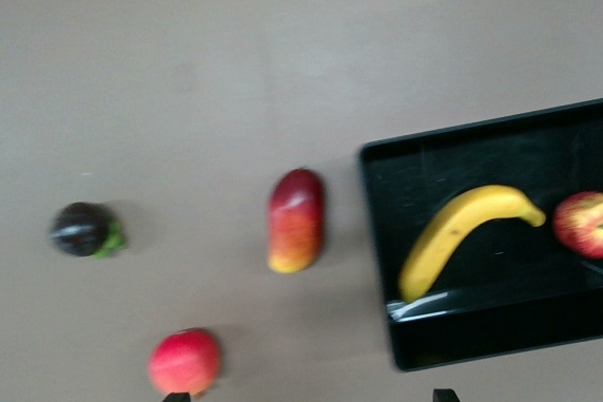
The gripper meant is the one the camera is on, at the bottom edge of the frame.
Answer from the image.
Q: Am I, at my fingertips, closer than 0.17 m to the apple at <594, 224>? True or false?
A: false
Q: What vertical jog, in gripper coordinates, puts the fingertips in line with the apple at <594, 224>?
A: up: 0.061 m
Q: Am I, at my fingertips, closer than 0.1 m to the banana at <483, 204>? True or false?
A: false
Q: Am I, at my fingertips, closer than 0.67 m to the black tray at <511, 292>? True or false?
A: true
